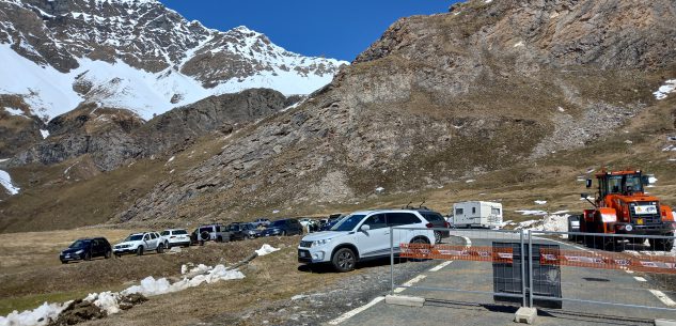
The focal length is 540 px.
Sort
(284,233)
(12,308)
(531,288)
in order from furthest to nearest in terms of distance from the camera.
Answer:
(284,233), (12,308), (531,288)

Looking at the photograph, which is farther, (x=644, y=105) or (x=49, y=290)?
(x=644, y=105)

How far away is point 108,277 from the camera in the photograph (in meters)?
24.7

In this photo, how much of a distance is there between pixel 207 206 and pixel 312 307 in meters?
66.7

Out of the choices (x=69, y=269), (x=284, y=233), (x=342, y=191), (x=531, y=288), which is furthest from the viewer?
(x=342, y=191)

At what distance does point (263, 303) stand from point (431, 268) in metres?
4.81

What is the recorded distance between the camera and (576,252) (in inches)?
379

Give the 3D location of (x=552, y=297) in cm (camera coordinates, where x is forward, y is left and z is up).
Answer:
(939, -373, -234)

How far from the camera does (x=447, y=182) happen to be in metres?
69.1

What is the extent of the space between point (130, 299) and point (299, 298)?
4567mm

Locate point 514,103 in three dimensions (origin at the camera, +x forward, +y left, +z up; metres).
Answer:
(79.94, -26.03, 8.84)

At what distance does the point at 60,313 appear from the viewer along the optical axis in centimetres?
1308

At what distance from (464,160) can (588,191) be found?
1999cm

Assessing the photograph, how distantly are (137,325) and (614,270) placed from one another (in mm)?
9147

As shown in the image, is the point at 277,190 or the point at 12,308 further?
the point at 277,190

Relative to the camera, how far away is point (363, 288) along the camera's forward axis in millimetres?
13164

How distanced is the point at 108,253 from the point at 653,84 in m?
77.1

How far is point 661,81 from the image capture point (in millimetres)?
79312

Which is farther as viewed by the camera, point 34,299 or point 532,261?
point 34,299

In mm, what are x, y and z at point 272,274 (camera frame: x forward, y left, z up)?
(17859, 2150, -3666)

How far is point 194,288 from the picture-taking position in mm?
15406

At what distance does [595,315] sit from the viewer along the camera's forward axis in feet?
31.0

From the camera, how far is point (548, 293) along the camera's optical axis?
9.55 metres
